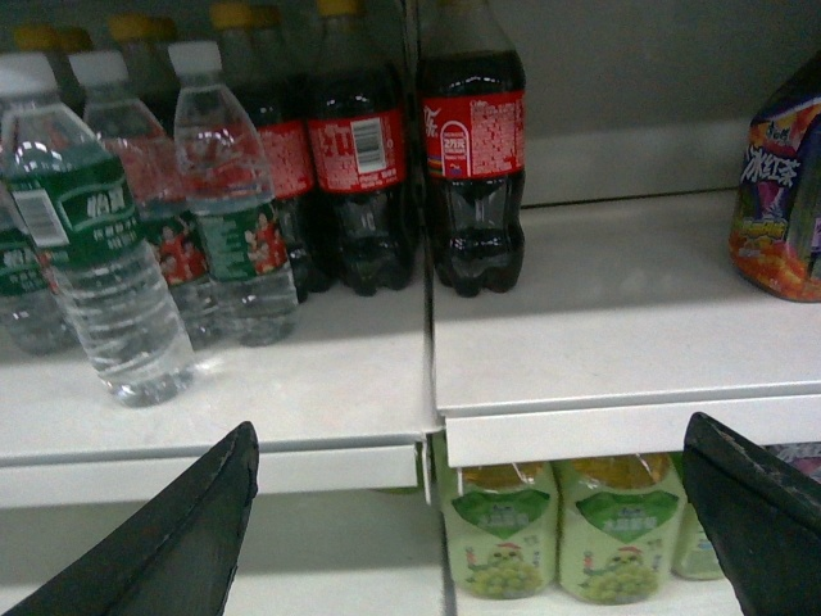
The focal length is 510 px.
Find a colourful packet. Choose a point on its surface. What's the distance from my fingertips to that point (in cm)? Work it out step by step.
Where the fingertips would meet: at (466, 435), depth ~ 10.1 cm
Colourful packet: at (780, 207), depth ~ 36.7 cm
Ahead = object depth - fingertip depth = 36.7 - 10.1 = 26.6 cm
Right of the fingertips ~ 25.0 cm
Down from the fingertips ~ -10.4 cm
Straight-line distance = sqrt(ahead**2 + right**2 + down**2) = sqrt(26.6**2 + 25.0**2 + (-10.4)**2) = 38.0 cm
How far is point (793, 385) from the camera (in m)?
0.307
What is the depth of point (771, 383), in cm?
30.8
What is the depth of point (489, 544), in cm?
44.3
